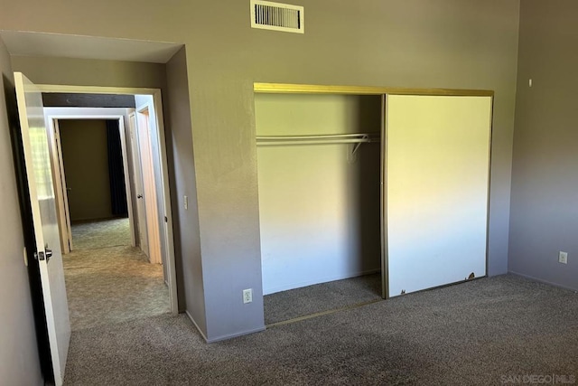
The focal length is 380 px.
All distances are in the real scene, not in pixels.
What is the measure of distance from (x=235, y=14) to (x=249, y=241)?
1.68m

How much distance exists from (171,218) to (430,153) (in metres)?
2.50

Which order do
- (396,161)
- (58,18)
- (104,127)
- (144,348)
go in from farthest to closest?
(104,127) → (396,161) → (144,348) → (58,18)

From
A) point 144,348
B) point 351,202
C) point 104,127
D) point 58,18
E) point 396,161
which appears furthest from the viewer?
point 104,127

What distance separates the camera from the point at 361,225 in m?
4.33

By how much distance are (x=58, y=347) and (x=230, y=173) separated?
1585mm

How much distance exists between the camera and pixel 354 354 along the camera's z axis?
2732 millimetres

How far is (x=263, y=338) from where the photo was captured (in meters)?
3.01

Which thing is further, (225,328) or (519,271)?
(519,271)

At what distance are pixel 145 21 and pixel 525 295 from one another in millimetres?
3975

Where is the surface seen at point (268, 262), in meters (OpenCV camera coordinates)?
(-0.21, 0.71, 3.92)

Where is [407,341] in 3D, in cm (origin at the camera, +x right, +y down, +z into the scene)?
(90, 112, 289)

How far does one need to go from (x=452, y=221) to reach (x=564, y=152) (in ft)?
3.91

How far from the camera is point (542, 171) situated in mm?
3834

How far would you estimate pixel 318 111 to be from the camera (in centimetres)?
392

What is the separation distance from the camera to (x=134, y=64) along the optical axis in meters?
3.09

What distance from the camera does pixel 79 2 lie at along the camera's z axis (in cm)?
233

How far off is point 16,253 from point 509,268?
453 centimetres

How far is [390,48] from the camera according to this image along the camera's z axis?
3.33 metres

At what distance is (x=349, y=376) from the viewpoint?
2.48 m

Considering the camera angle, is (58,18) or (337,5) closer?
(58,18)

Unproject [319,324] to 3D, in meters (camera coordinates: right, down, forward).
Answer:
(0.25, 1.10, 3.21)

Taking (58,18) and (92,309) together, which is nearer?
(58,18)
